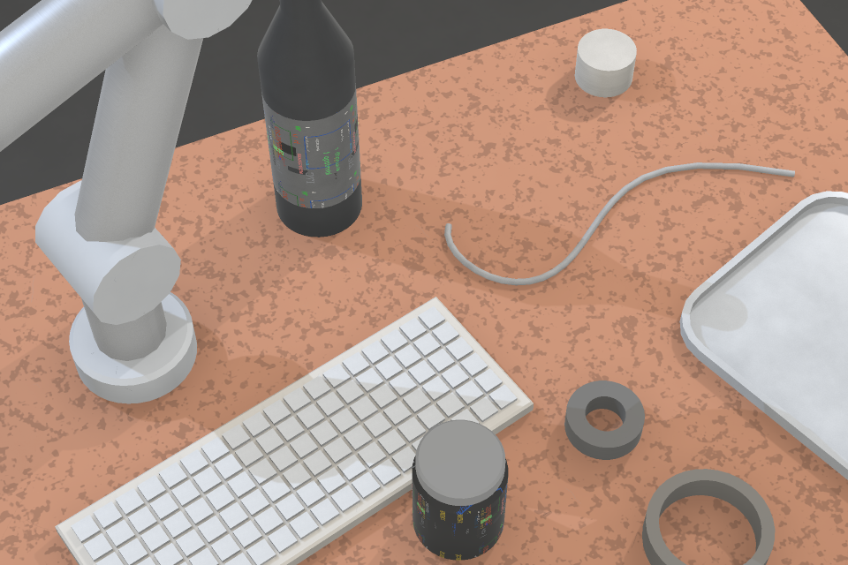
[request] What's the range from the camera to the spot at pixel (x=446, y=399)? Answer in centimetres. Digits only.
[reply] 119.6
[request] I need the depth offset of the spot at pixel (x=379, y=40) relative to the spot at pixel (x=278, y=491), please. Answer in centimetres. Digits only.
[reply] 133.4
[request] Which sits further from the lens, the spot at pixel (x=543, y=92) or the keyboard at (x=304, y=455)?
[reply] spot at pixel (x=543, y=92)
